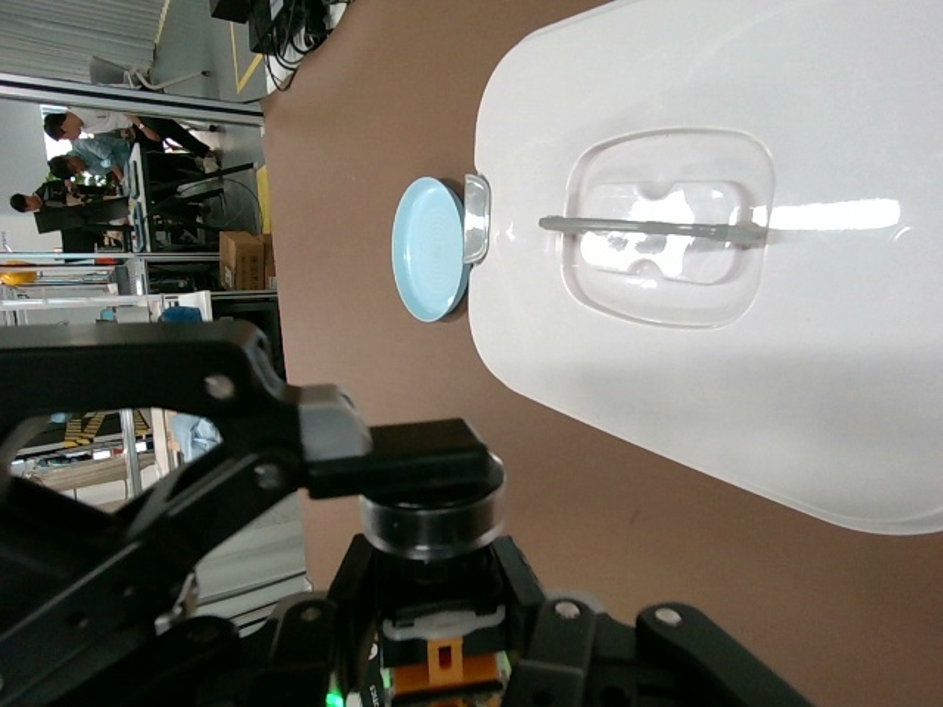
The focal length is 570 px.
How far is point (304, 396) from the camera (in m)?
0.11
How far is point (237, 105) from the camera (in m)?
1.34
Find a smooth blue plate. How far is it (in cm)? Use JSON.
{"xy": [430, 273], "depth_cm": 77.3}
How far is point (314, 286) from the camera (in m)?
1.17
